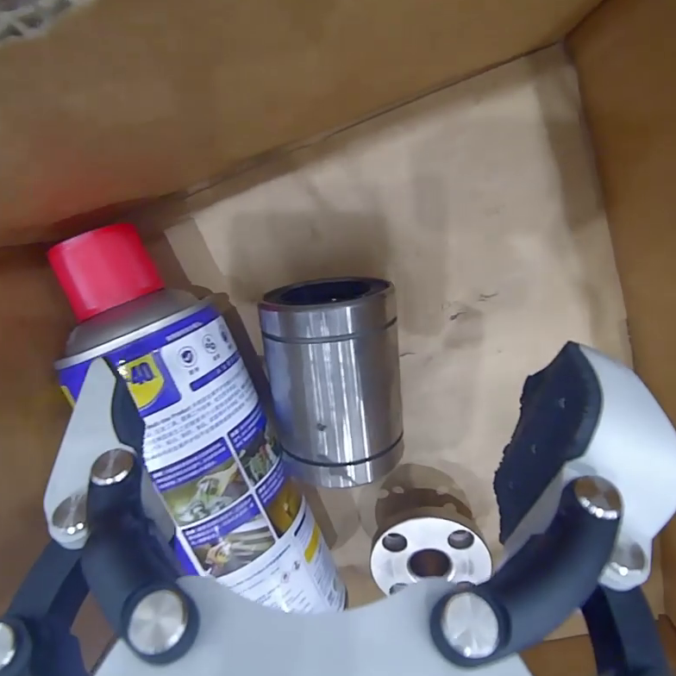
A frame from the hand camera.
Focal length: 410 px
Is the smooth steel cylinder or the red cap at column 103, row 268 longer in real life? The smooth steel cylinder.
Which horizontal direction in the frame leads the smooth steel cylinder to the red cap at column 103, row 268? Left.
